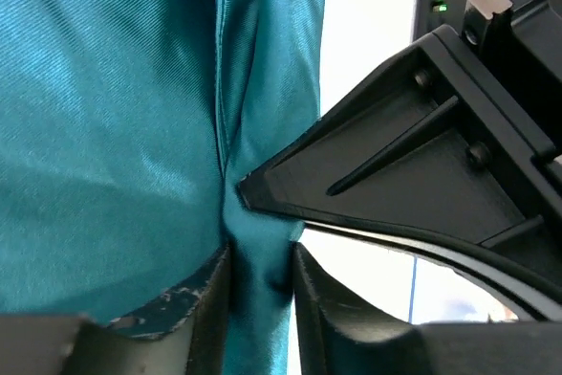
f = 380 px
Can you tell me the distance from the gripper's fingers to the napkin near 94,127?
7.4 cm
